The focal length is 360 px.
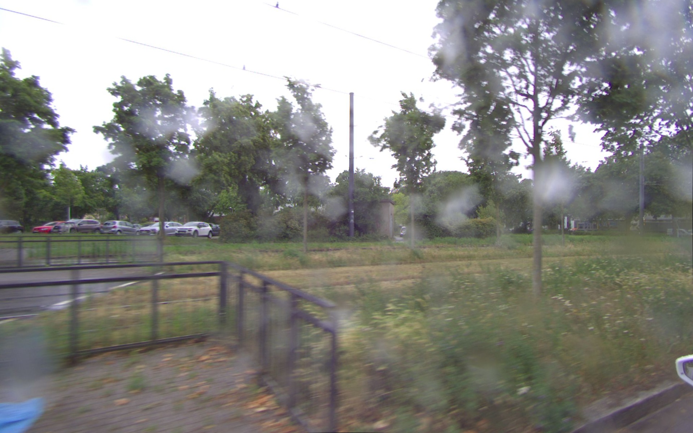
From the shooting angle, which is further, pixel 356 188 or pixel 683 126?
pixel 356 188

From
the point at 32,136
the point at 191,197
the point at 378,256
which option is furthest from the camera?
the point at 191,197

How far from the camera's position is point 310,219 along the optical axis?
27868 millimetres

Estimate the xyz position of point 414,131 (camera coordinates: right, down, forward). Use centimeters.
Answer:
(106, -137, 575)

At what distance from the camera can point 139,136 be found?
64.6ft

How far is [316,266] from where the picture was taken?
1124 cm

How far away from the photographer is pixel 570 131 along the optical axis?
507 centimetres

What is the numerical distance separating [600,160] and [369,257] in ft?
198

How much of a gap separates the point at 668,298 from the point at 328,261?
9.39 meters

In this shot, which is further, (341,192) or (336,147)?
(341,192)

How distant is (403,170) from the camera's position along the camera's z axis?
55.4 feet

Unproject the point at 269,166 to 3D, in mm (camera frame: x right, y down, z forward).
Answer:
(-5506, -3482, 24406)

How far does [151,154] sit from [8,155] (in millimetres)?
5994

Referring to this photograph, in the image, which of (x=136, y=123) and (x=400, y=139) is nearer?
(x=400, y=139)

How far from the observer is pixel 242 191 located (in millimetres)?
25871

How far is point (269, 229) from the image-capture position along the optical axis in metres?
24.8

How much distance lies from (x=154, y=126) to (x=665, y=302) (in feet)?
75.2

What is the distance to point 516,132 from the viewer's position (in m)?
5.65

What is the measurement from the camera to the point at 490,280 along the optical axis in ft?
20.6

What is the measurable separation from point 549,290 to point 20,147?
2249 cm

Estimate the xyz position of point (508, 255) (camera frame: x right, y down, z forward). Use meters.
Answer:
(7.16, 1.59, 16.03)

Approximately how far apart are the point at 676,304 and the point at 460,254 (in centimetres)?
1132

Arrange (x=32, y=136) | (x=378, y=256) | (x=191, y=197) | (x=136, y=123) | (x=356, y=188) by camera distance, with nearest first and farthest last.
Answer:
(x=378, y=256)
(x=32, y=136)
(x=136, y=123)
(x=356, y=188)
(x=191, y=197)
